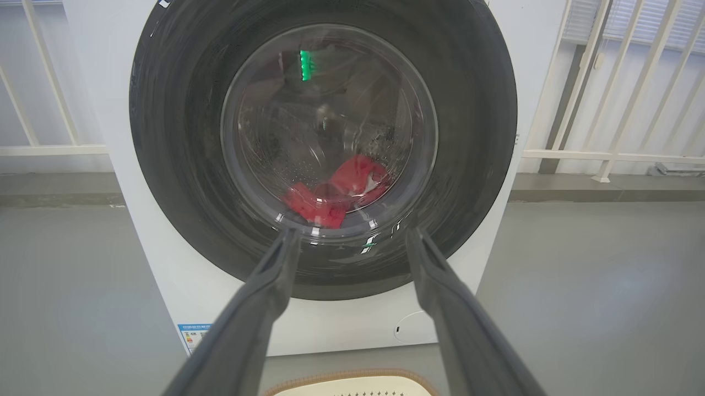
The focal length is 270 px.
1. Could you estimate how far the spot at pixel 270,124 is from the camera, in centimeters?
About 42.1 cm.
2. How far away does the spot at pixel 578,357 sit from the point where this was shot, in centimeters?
About 56.2 cm.
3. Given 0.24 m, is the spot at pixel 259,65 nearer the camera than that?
No.
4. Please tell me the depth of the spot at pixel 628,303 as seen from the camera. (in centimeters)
About 69.5 cm.
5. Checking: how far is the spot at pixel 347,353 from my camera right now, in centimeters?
About 56.1 cm.
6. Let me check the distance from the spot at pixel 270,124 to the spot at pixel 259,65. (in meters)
About 0.104 m.
